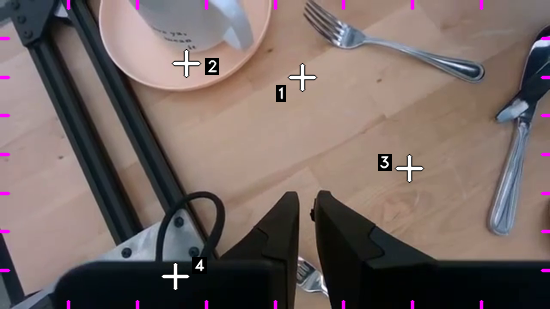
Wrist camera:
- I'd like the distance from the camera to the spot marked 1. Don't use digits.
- Twenty-nine centimetres.
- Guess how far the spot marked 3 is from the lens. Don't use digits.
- Twenty-six centimetres.
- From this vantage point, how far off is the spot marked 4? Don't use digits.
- Four centimetres.
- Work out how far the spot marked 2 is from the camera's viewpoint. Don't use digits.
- Thirty centimetres.
